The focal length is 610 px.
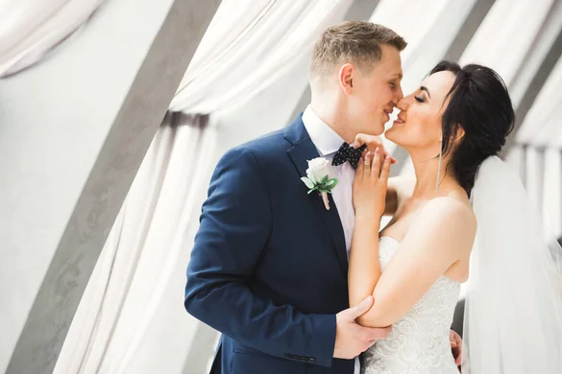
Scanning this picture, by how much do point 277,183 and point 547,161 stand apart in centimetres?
534

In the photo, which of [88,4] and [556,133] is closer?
[88,4]

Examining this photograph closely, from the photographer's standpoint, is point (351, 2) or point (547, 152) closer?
point (351, 2)

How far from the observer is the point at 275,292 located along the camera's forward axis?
6.75 feet

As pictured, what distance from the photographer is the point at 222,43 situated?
2.96 meters

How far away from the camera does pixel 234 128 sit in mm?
3683

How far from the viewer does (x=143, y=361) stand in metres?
3.55

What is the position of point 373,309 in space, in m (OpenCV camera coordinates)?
(0.31, 0.41, 2.02)

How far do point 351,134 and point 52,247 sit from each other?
1543mm

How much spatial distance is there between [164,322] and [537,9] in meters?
3.74

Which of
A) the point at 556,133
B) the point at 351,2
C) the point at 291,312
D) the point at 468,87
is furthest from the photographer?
the point at 556,133

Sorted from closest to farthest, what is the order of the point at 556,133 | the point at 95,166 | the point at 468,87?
the point at 468,87, the point at 95,166, the point at 556,133

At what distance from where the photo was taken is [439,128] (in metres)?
2.39

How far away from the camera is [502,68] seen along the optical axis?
518cm

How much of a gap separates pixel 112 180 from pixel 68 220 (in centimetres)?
28

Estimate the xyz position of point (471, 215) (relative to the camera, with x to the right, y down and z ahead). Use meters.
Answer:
(0.69, 0.10, 2.23)

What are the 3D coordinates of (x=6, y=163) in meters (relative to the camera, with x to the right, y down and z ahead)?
(-1.33, -0.11, 2.96)

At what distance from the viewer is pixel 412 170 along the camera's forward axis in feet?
17.9

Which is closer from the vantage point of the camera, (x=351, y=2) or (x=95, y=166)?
(x=95, y=166)

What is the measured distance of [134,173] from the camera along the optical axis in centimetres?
298

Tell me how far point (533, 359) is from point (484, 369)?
198 millimetres

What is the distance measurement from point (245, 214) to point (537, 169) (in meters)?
5.33

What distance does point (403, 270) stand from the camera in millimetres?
2072
